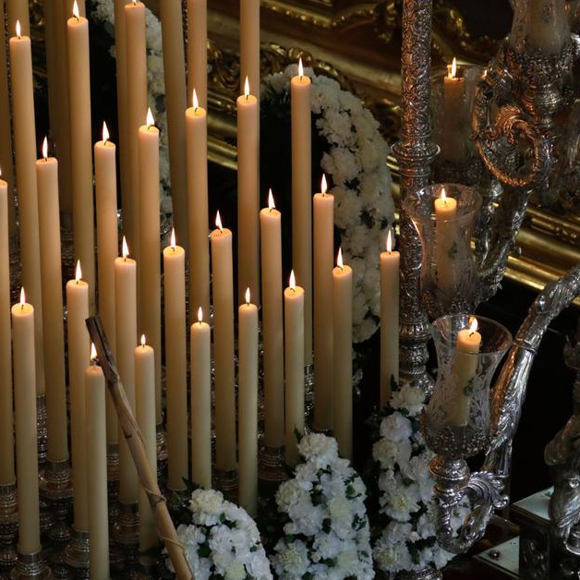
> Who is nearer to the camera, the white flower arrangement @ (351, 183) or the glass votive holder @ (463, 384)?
glass votive holder
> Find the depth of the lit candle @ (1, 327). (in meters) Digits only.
3.93
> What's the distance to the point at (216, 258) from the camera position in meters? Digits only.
3.97
